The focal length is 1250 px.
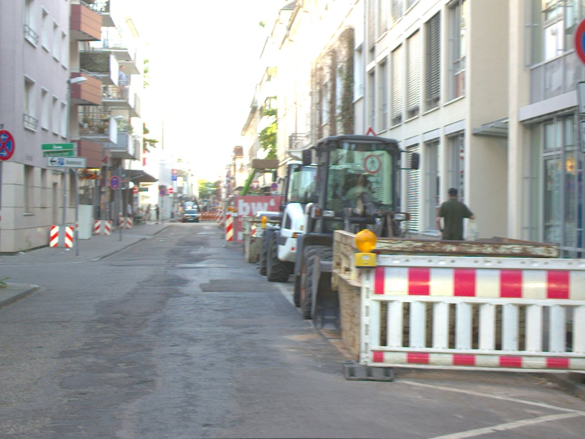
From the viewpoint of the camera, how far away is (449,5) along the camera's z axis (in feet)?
105

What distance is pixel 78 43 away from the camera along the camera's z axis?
50.4 metres

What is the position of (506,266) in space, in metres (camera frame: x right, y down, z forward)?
(1.86, 0.40, 10.88)

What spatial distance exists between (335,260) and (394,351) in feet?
14.6

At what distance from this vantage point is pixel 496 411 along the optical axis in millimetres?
9313

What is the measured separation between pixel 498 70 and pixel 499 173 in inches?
88.5

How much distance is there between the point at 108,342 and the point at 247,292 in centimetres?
797

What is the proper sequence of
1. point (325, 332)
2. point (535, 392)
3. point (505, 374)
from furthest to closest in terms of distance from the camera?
point (325, 332), point (505, 374), point (535, 392)

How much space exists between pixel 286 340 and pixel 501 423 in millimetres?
5270

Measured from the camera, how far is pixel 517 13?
27.7 m

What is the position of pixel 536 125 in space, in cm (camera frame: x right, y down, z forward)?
(454, -173, 2331)

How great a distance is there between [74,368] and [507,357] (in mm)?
3886

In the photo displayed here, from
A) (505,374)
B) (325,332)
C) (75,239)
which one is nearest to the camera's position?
(505,374)

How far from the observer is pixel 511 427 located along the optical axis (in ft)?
28.4

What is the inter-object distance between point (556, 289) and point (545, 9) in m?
13.4

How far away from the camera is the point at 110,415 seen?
873cm

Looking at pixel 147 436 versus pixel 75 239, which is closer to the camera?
pixel 147 436

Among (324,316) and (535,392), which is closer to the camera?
(535,392)

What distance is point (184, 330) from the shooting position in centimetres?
1496

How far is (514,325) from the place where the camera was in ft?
39.1

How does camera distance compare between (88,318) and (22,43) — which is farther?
(22,43)

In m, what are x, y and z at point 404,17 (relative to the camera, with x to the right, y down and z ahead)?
(3.60, -6.43, 40.11)

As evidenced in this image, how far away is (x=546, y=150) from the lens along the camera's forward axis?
2329 cm
